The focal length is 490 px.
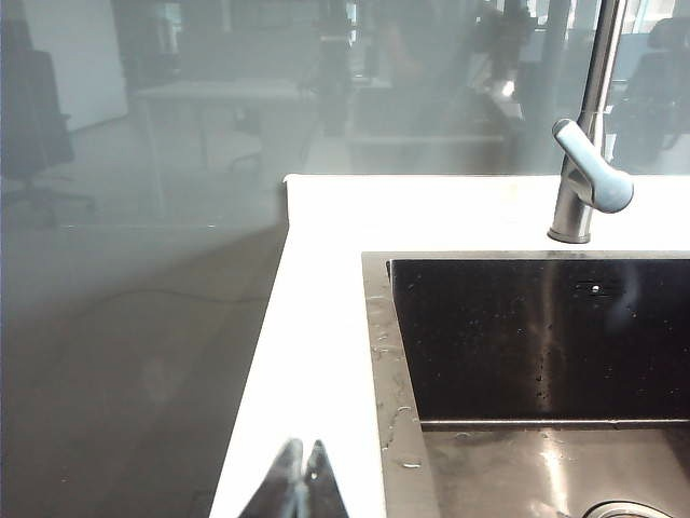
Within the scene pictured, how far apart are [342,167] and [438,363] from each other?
0.261 meters

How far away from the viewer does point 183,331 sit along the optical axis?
2.198 feet

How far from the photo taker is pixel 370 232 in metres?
0.584

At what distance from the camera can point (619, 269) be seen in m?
0.499

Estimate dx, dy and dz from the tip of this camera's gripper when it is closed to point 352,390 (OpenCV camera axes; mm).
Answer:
(8, 42, 206)

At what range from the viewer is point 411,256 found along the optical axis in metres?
0.494

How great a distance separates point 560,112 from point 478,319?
0.922ft

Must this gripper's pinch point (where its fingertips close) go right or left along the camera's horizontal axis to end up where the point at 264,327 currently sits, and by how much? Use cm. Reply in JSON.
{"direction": "left", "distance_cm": 5.9}

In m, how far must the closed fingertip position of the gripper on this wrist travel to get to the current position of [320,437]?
0.180

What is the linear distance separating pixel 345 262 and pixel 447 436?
230mm

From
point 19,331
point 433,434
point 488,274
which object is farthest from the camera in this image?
point 19,331

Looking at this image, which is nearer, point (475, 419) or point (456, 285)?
point (456, 285)

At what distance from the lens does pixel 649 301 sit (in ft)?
1.682

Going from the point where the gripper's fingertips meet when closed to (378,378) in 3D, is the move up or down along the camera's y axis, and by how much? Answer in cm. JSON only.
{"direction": "down", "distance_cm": 3.6}

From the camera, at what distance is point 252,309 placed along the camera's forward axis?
66.3 cm

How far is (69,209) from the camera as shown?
60.0 centimetres

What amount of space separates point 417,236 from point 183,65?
1.068 feet

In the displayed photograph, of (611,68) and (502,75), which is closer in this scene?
(611,68)

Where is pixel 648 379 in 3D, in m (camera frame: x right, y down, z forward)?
(0.328, 0.133, 0.549)

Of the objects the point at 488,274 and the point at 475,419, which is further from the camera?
the point at 475,419

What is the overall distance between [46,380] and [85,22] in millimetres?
474

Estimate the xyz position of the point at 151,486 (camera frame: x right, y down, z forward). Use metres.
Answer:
(-0.317, 0.353, 0.769)

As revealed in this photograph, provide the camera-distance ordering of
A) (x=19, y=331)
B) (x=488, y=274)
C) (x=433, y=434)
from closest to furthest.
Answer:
(x=488, y=274) < (x=433, y=434) < (x=19, y=331)

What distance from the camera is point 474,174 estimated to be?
24.35 inches

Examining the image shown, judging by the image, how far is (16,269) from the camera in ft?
2.046

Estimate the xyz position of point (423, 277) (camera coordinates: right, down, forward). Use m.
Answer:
(0.070, 0.018, 0.494)

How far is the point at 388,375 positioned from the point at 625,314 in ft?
1.102
